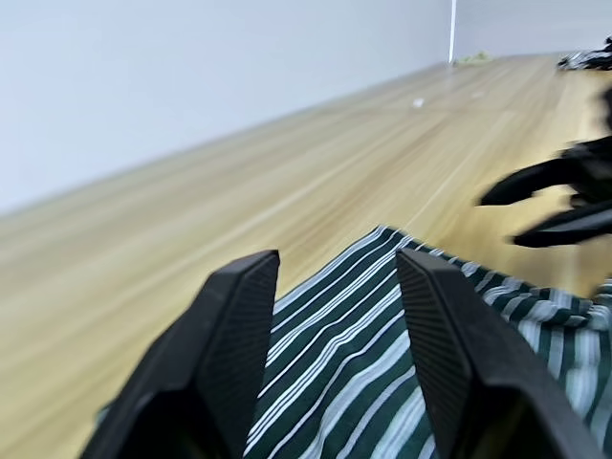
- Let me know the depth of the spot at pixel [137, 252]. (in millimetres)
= 347
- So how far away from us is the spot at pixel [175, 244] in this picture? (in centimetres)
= 35.1
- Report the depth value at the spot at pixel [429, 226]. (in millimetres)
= 314
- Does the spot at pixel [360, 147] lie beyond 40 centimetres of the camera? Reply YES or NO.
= YES
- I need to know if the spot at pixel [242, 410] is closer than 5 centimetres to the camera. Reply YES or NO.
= NO
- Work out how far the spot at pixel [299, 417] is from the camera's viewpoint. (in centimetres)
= 16.8
